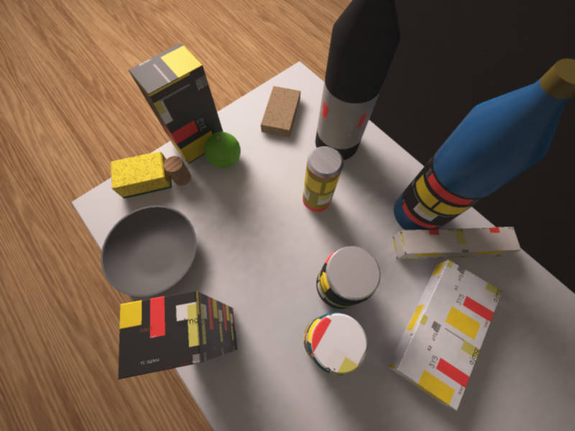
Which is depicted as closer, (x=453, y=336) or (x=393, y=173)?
(x=453, y=336)

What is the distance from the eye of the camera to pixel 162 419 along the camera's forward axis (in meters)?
1.023

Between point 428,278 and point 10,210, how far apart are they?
1.726 meters

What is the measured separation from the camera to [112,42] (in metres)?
1.736

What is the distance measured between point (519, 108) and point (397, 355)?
34.9 cm

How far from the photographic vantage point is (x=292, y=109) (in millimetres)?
591

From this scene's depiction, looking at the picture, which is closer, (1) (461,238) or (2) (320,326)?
(2) (320,326)

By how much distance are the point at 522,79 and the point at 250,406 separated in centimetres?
77.3

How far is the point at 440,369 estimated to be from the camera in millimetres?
400

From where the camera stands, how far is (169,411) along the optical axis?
40.66 inches

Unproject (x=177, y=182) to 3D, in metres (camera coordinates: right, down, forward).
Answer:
(-0.204, -0.062, 0.537)

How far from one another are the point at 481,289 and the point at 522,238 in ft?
1.696

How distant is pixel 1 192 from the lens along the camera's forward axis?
1.355 meters

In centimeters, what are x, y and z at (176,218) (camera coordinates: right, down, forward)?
(-19.3, 0.6, 50.2)

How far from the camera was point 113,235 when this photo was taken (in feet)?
1.581

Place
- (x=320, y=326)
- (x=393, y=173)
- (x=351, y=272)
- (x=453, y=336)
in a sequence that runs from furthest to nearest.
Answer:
(x=393, y=173) > (x=453, y=336) > (x=351, y=272) > (x=320, y=326)

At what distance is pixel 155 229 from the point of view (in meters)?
0.511

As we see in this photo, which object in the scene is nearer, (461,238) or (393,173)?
(461,238)

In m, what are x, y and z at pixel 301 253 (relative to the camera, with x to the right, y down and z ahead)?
(0.024, 0.066, 0.502)

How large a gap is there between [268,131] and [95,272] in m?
1.075

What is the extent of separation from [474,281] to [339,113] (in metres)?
0.335

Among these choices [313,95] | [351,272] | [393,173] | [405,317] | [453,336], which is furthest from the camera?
[313,95]

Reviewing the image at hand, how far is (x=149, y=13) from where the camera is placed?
183.5cm
